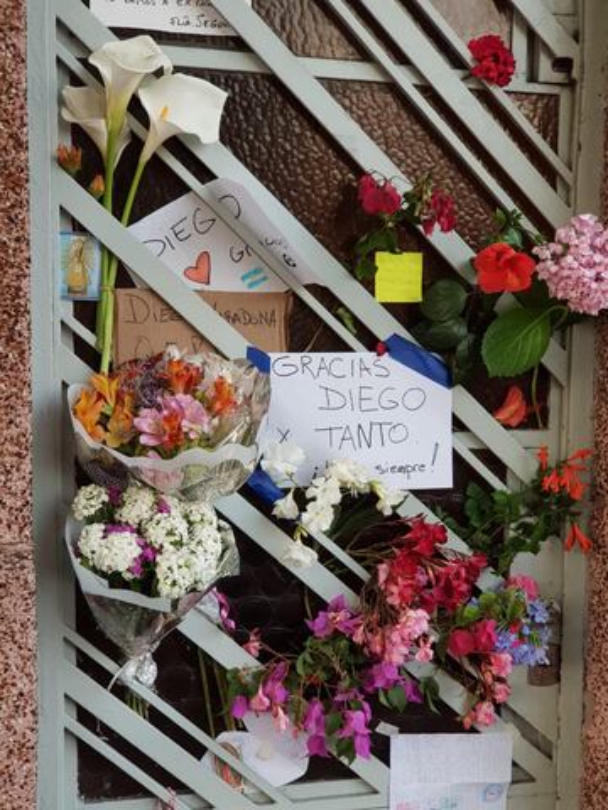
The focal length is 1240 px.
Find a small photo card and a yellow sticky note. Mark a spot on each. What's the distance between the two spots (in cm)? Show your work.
Small photo card: pixel (80, 265), depth: about 190.1 cm
Yellow sticky note: pixel (399, 277), depth: about 200.1 cm
Offset across the image: about 49.7 cm
Depth offset = 200.1 - 190.1 = 10.0 cm
Total distance = sqrt(offset across the image^2 + depth offset^2) = sqrt(49.7^2 + 10.0^2) = 50.7 cm
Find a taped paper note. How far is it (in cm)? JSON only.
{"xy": [362, 415], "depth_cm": 200.7}
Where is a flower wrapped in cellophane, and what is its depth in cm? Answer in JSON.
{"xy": [171, 424], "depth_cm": 174.2}
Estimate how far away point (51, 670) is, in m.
1.933
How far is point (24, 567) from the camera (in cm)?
185.6
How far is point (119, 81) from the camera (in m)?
1.823
